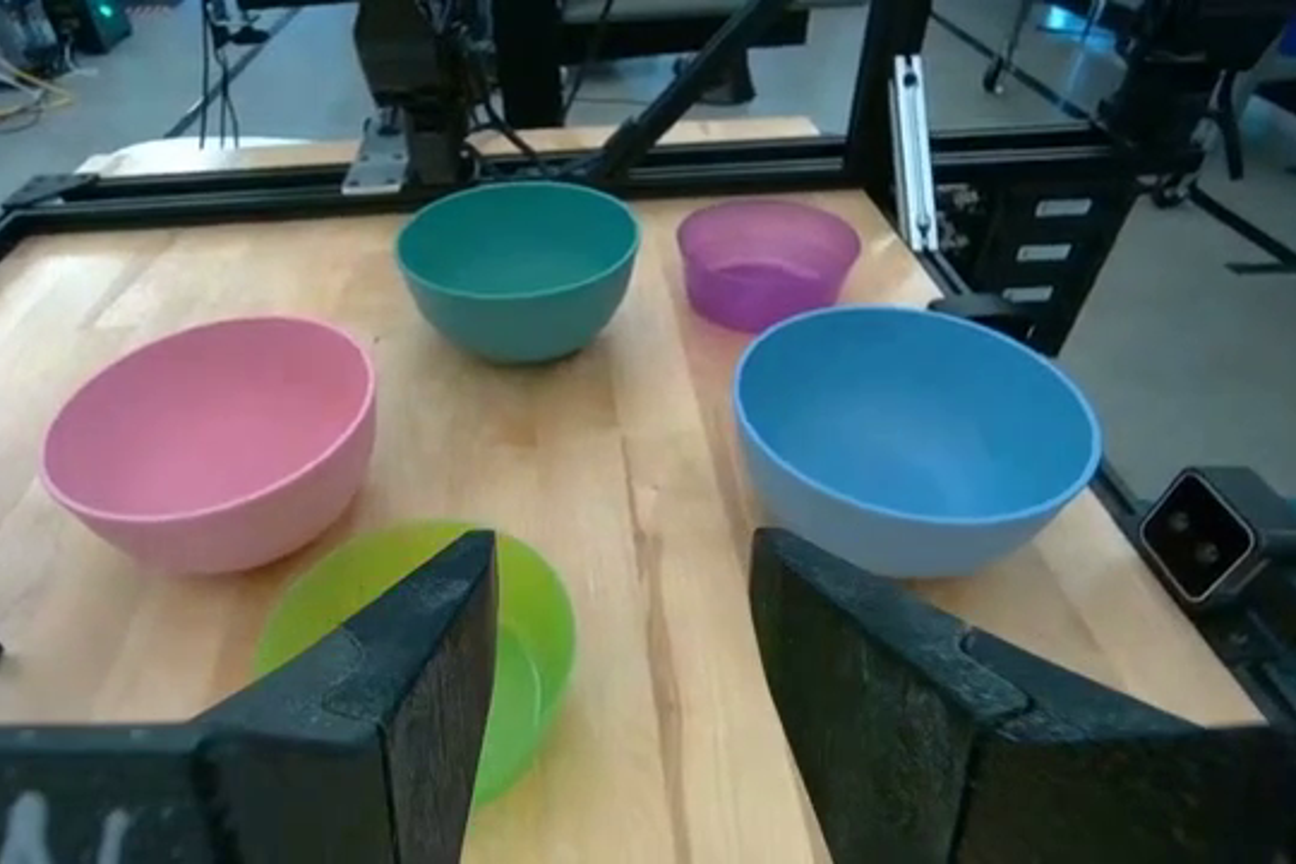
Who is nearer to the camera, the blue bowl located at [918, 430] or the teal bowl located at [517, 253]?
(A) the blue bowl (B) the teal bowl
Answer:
A
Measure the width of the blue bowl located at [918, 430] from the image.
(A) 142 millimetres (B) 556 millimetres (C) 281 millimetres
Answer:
A
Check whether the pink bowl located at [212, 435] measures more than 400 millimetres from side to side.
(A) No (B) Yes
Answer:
A
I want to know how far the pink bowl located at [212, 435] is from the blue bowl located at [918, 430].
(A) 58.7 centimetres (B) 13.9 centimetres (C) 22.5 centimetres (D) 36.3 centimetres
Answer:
D
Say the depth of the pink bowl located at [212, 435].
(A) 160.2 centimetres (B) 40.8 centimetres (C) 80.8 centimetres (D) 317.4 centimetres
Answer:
B
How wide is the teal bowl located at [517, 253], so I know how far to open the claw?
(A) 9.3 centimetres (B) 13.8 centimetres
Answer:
B
